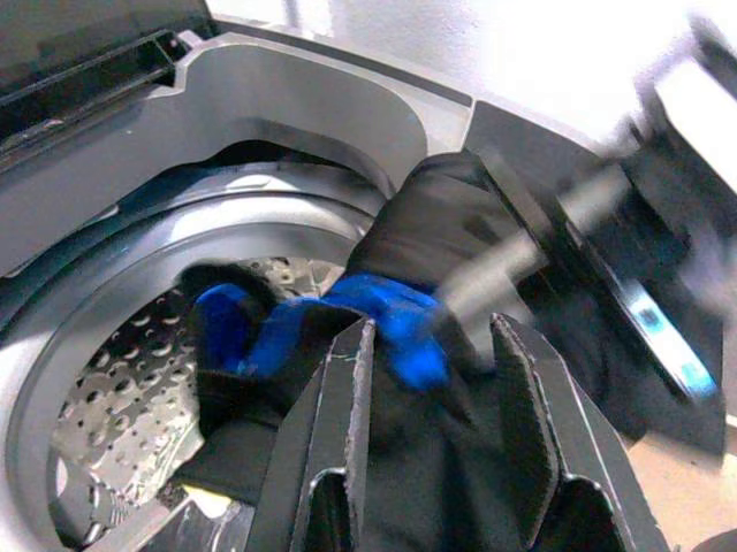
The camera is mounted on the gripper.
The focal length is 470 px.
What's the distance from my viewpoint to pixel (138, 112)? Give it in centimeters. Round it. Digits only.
38
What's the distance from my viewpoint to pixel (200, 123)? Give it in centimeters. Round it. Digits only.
42
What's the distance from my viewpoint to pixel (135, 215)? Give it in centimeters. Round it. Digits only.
45
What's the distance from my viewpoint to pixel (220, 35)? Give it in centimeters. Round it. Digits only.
42
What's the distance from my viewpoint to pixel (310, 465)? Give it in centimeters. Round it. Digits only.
7
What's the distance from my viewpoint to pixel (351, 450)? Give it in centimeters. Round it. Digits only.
7
